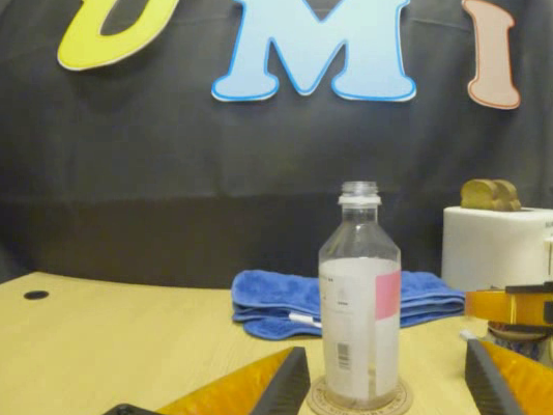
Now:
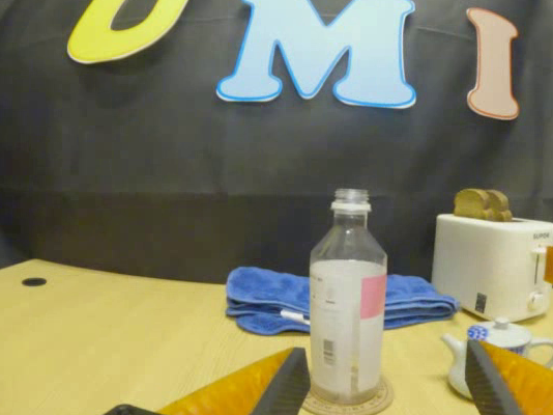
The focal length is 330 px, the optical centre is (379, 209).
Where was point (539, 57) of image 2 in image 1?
[536, 46]
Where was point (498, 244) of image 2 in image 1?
[509, 235]
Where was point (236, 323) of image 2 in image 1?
[244, 328]
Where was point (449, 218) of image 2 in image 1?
[457, 210]
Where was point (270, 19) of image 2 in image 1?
[263, 16]
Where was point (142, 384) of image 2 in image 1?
[149, 393]
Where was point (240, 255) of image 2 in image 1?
[245, 259]
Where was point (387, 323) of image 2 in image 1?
[402, 321]
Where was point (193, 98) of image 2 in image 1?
[187, 99]
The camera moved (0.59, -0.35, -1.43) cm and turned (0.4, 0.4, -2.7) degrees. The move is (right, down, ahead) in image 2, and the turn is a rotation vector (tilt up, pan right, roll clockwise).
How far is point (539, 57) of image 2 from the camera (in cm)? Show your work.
In image 1: (536, 46)
Lens distortion: too large to triangulate
Estimated depth ≈ 68.7 cm
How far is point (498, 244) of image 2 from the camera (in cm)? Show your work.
In image 1: (509, 235)
Lens distortion: too large to triangulate
Estimated depth ≈ 44.9 cm
